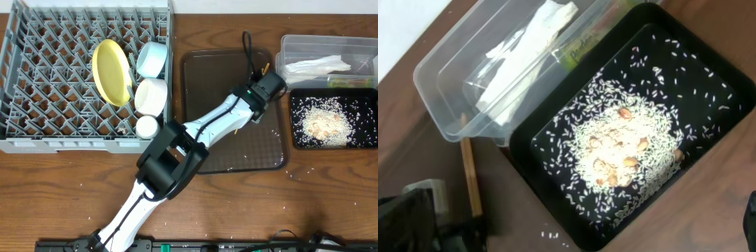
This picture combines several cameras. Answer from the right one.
1. Forward gap along the gripper's axis between gripper tips and the black tray seen at (734, 84)? No need to be exact. Tell me briefly.
11 in.
2. Which way is the black tray seen at (734, 84) from the gripper, left or right? Tell me briefly.
I'm going with right.
